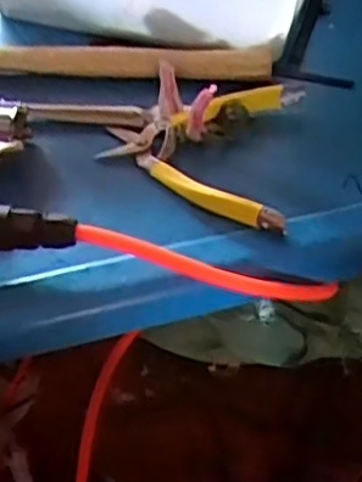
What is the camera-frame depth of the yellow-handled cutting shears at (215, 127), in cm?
47.1
